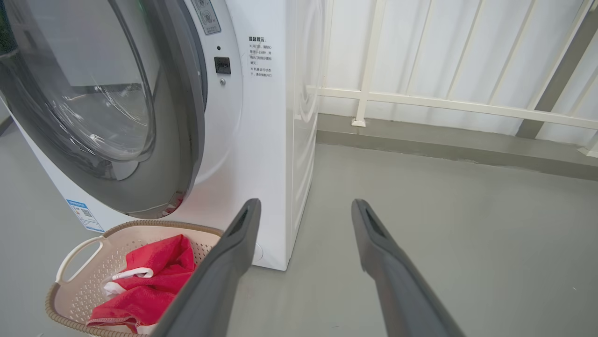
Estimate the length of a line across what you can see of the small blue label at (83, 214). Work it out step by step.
Physical span ~ 10.8 cm
Edges: (74, 200), (96, 232)
Apparent span = sqrt((96 - 74)**2 + (232 - 200)**2) = 39 px
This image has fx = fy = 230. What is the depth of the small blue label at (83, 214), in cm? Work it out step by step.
Distance = focal length * physical span / apparent span = 230 * 10.8 / 39 = 63.7 cm
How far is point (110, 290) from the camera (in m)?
0.396
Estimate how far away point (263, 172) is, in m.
0.404
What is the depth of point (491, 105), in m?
1.059
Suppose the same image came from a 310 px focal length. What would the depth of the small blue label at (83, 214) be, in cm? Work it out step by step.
Distance = focal length * physical span / apparent span = 310 * 10.8 / 39 = 85.8 cm
